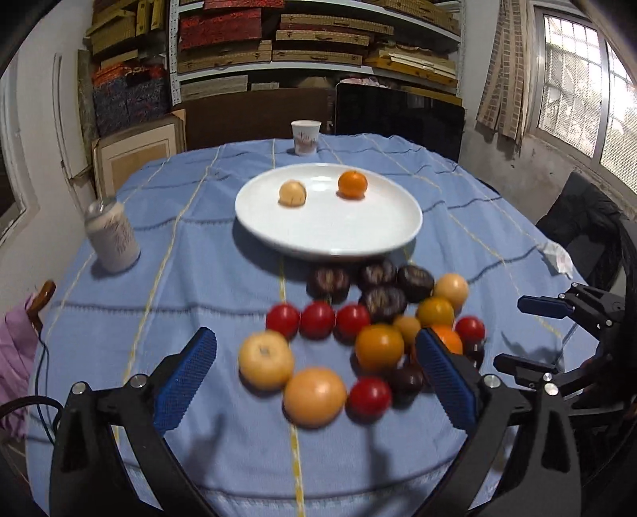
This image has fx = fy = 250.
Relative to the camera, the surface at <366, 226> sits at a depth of thirty-three centimetres.
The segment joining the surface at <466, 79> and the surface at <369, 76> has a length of eighty-two centimetres.
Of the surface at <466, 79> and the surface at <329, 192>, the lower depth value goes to the surface at <329, 192>.
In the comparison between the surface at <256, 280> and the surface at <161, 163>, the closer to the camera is the surface at <256, 280>.
